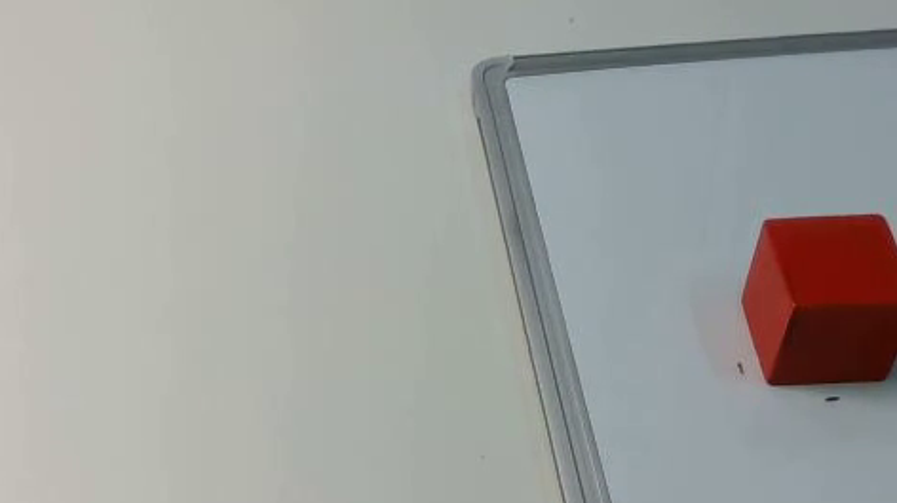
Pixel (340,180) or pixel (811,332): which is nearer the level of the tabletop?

pixel (340,180)

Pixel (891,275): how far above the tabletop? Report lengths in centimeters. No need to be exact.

6 cm

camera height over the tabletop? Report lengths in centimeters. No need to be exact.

38 cm

